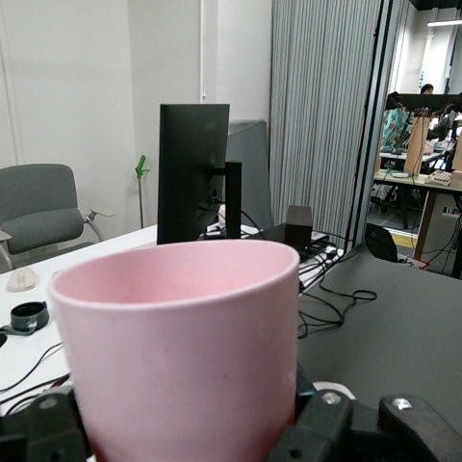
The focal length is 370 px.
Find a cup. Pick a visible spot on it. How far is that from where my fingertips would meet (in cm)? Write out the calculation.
Where the fingertips would meet: pixel (201, 376), depth ≈ 16.4 cm
Cup: pixel (178, 332), depth ≈ 8.0 cm
Forward = object depth - fingertip depth = 8.0 - 16.4 = -8.4 cm
Right of the fingertips ≈ 0.0 cm
Down from the fingertips ≈ -4.1 cm
Distance = sqrt(forward^2 + right^2 + down^2) = sqrt((-8.4)^2 + 0.0^2 + (-4.1)^2) = 9.3 cm
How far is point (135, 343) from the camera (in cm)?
8.0
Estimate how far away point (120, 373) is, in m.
0.084
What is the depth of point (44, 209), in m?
1.979
